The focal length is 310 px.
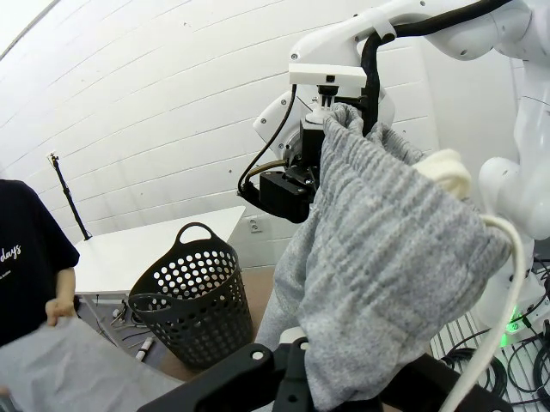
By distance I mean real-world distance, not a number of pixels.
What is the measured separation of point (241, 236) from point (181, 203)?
44.8 centimetres

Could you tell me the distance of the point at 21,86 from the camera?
5.686 ft

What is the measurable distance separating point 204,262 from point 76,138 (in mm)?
1836

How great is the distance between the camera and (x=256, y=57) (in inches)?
60.72

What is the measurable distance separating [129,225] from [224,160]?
0.95 meters

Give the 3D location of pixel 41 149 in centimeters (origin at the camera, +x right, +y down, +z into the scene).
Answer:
(-187.9, -49.0, 197.7)

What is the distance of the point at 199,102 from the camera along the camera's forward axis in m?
1.67

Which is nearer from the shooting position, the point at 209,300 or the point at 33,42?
the point at 209,300

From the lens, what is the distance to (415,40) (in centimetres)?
131.0

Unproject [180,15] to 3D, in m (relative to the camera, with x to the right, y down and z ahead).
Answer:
(-0.529, -1.105, 1.459)

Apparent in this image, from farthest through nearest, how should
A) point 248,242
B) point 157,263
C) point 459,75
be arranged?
point 248,242, point 459,75, point 157,263

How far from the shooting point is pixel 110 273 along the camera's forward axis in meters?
1.16

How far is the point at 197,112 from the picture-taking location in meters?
1.70

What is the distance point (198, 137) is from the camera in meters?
1.75

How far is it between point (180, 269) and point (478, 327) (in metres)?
0.76

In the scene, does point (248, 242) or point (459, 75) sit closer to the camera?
point (459, 75)

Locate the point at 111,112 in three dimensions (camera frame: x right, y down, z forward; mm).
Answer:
(-1064, -637, 1768)

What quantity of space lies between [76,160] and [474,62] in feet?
8.79

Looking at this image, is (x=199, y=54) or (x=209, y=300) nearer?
(x=209, y=300)

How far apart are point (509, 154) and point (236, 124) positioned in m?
1.64

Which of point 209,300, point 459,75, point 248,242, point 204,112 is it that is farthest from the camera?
point 248,242

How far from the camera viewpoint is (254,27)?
57.89 inches

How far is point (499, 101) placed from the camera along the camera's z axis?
1342mm
